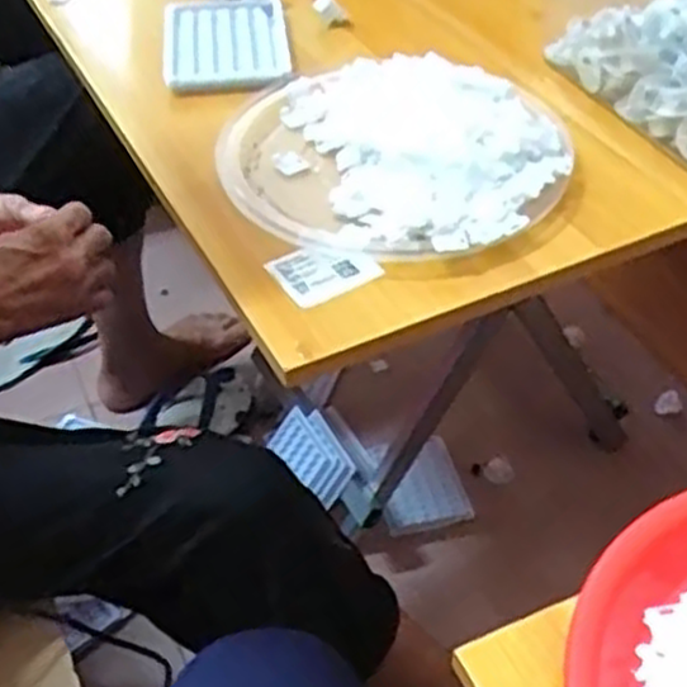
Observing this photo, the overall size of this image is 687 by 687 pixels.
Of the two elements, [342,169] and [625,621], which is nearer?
[625,621]

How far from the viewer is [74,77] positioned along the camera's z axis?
2.879ft

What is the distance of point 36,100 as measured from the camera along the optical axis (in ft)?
2.80

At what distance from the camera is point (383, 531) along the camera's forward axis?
101.2 cm

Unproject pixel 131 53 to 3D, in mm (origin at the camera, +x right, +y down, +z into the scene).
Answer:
(-237, -323, 1076)

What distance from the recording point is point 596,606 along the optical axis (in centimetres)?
39.3

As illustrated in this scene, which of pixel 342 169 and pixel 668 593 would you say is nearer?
pixel 668 593

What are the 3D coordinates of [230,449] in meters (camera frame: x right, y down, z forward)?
(-0.071, 0.067, 0.594)

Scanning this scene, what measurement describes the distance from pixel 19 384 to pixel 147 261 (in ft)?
0.83

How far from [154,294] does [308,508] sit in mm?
816

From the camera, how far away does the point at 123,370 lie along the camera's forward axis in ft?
4.01

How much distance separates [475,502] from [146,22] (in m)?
0.66

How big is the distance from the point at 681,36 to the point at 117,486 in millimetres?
504

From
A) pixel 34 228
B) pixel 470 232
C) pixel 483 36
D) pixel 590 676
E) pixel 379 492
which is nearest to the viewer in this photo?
pixel 590 676

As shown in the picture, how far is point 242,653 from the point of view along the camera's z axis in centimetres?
53.9

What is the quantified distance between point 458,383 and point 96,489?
441 mm

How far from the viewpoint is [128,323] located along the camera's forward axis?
3.907 ft

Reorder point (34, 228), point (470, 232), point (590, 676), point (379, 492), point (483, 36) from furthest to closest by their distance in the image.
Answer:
point (483, 36) > point (379, 492) > point (34, 228) > point (470, 232) > point (590, 676)

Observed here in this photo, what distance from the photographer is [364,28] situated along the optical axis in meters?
1.11

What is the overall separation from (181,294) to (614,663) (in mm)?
1047

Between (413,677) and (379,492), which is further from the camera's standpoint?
(379,492)

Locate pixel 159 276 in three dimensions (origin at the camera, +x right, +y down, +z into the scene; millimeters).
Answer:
(-264, -95, 1367)

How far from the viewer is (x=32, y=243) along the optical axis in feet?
2.15
